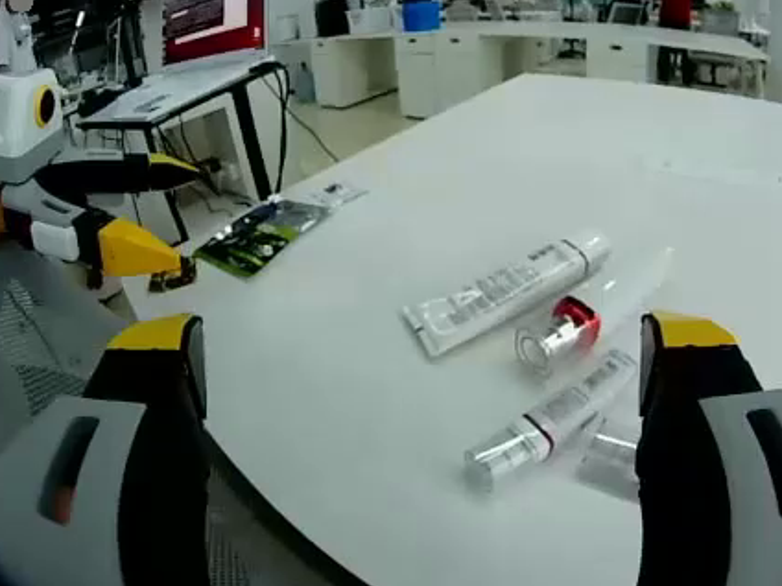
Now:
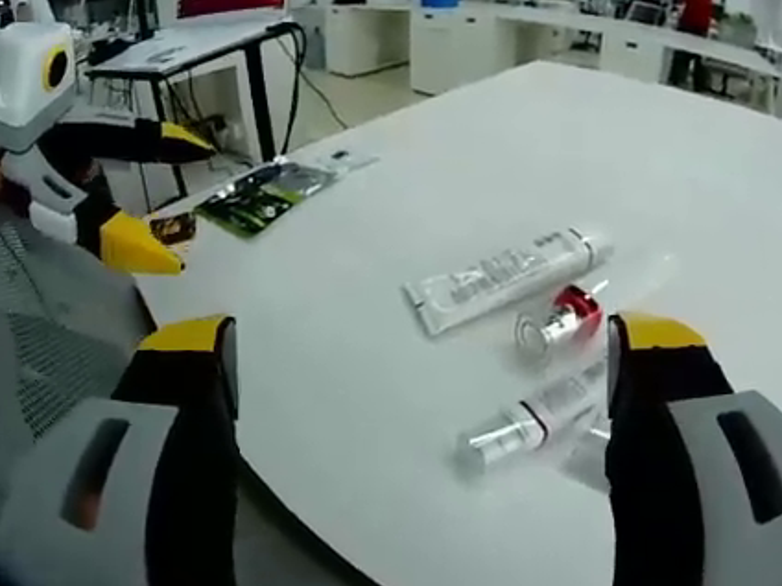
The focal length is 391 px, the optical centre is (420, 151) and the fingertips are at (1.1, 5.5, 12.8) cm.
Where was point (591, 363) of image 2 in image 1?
[592, 371]
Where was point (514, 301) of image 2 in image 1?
[512, 317]
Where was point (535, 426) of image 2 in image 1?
[540, 437]
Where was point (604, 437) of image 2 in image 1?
[615, 441]
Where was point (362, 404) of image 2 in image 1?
[367, 429]
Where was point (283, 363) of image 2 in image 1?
[287, 395]
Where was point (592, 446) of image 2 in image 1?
[602, 453]
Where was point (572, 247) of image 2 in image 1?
[566, 258]
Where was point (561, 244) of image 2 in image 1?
[555, 255]
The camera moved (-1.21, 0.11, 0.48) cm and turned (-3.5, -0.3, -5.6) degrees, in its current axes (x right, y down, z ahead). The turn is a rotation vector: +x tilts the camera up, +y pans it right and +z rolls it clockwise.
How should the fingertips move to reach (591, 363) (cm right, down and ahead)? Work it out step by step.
Same point in image 1: (592, 371)
Lens distortion: too large to triangulate
Depth ≈ 20.7 cm
Right of the camera ≈ 11.0 cm
Down from the camera ≈ 13.7 cm
Offset = (right, down, depth) − fingertips = (11.0, 13.7, 20.7) − (1.1, 5.5, 12.8) = (9.9, 8.2, 7.9) cm
Between the fingers? no
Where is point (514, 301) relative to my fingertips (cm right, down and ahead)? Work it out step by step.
Same point in image 1: (512, 317)
Lens distortion: significant, but it mostly cancels in the depth
With the camera's turn undone = (512, 317) rotated by (3.5, 0.3, 5.6) degrees = (497, 298)
Parallax in x = 497 − 514 = -17 px
Pixels from centre = 497 − 420 = 77 px
Depth = (focal length × move right − pixels from centre × move ahead) ÷ parallax = (391 × (-1.21) − 77 × 0.48) ÷ (-17) = (-473.11 − 36.96) ÷ (-17) = -510.07 ÷ (-17) = 30.0 cm
Right of the camera ≈ 7.8 cm
Down from the camera ≈ 12.4 cm
Offset = (right, down, depth) − fingertips = (7.8, 12.4, 30.0) − (1.1, 5.5, 12.8) = (6.7, 6.9, 17.2) cm
Between the fingers? no
